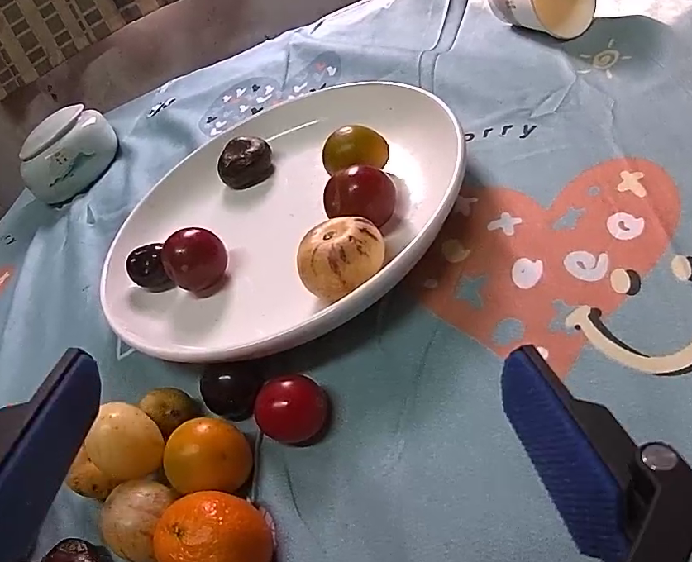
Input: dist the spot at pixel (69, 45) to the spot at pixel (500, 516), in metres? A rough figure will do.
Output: A straight line from the spot at pixel (69, 45) to the spot at pixel (500, 516) would be 1.35 m long.
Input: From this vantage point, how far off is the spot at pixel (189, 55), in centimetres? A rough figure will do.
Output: The camera sees the spot at pixel (189, 55) at a depth of 111 cm.
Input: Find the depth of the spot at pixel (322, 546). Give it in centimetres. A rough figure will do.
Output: From where the picture was taken, the spot at pixel (322, 546) is about 18 cm away.
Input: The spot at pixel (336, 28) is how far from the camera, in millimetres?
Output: The distance from the camera to the spot at pixel (336, 28) is 556 mm.
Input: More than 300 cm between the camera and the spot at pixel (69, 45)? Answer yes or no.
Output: no
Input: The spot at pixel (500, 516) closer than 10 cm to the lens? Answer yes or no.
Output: no
